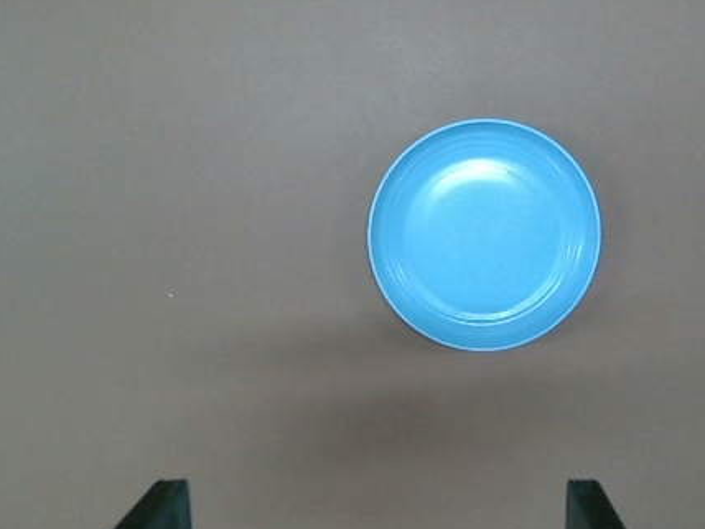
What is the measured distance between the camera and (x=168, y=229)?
582 mm

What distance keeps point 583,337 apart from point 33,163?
51.0cm

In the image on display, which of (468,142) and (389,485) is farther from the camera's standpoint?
(389,485)

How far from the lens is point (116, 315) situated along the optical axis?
1.960 feet

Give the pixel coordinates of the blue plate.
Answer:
(485, 233)

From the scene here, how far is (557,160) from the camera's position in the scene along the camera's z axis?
0.52 metres

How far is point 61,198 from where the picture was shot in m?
0.59

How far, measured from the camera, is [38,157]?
1.916ft

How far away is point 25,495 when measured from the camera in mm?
631

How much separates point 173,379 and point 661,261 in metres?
0.45

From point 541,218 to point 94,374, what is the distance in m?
0.43

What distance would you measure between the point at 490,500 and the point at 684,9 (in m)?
0.47

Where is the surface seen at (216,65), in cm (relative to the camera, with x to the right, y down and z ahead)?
(-11.5, -17.1, 55.7)

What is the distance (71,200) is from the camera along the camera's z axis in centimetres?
58.6

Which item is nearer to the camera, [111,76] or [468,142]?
[468,142]

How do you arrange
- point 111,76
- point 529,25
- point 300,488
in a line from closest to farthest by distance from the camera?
point 529,25
point 111,76
point 300,488

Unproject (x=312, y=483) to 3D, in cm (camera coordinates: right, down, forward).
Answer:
(-3.6, 20.3, 60.2)

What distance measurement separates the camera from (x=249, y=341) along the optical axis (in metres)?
0.59
